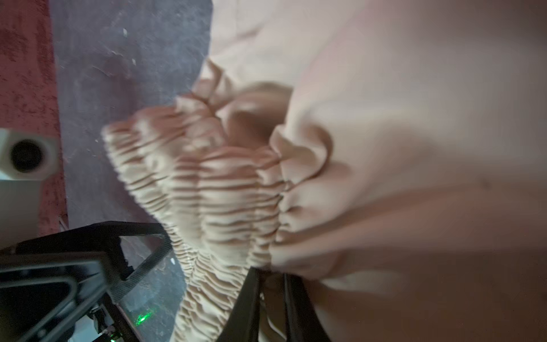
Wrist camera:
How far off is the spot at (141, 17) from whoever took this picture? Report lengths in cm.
16.3
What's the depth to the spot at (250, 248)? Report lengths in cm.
8.5
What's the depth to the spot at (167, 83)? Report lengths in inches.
6.1
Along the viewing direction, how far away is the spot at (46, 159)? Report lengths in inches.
5.9
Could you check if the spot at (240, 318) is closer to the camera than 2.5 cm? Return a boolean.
false
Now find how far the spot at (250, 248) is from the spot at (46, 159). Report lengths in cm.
18.1
